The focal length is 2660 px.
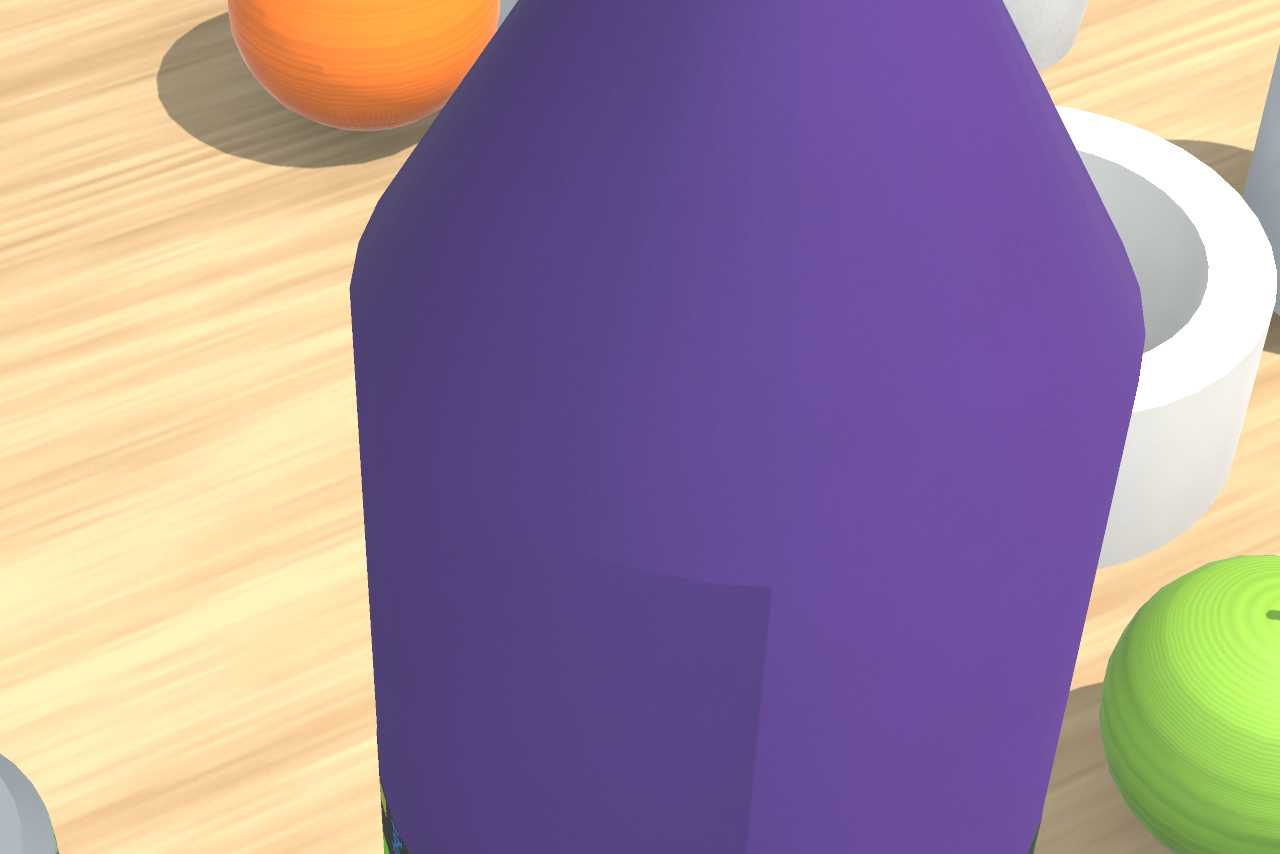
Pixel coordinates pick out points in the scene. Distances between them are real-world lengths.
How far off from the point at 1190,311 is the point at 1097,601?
72 mm

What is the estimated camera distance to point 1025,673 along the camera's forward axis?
0.969ft

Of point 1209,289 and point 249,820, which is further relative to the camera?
point 1209,289

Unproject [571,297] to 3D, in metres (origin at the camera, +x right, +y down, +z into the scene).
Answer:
(-0.007, -0.013, 0.261)

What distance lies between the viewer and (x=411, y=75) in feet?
2.13

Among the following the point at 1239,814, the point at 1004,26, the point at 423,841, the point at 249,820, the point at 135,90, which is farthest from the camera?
the point at 135,90

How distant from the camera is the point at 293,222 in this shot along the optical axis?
65.7 centimetres

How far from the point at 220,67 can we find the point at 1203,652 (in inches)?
12.89

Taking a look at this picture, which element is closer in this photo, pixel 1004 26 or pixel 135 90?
pixel 1004 26

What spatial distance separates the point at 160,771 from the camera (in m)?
0.54

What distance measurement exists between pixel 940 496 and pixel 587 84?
0.05 m

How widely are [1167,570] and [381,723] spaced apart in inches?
11.54

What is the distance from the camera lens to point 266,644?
0.56m

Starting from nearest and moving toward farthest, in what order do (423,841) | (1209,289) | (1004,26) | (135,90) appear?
1. (1004,26)
2. (423,841)
3. (1209,289)
4. (135,90)

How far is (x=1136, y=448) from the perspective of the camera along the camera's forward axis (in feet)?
1.83

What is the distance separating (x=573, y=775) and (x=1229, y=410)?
313 millimetres

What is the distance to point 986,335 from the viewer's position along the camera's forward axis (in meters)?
0.27

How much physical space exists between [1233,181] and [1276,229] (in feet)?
0.19

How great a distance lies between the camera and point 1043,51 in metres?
0.70

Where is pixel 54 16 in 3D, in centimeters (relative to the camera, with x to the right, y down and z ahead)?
(-15.7, -11.0, 71.4)

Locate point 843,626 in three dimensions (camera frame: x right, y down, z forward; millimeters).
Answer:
(21, 20, 270)

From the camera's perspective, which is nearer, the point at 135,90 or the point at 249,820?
the point at 249,820

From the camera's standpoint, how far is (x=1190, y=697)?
19.40 inches
